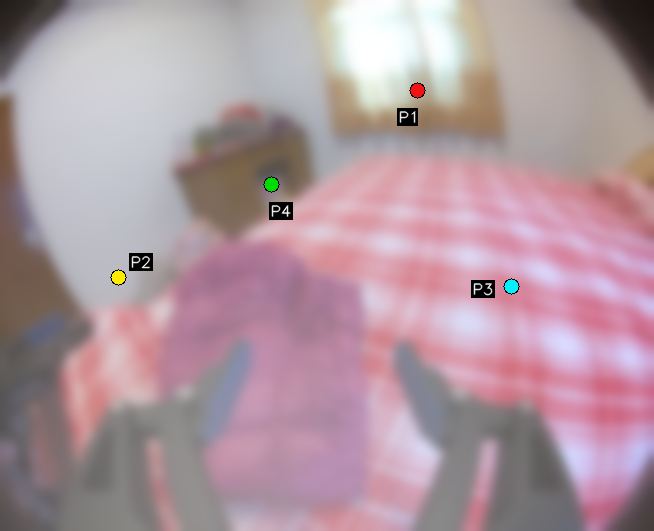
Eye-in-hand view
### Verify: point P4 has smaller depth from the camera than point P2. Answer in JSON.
{"value": false}

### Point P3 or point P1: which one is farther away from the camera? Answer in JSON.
{"value": "point P1"}

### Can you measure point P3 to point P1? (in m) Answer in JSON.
{"value_m": 1.96}

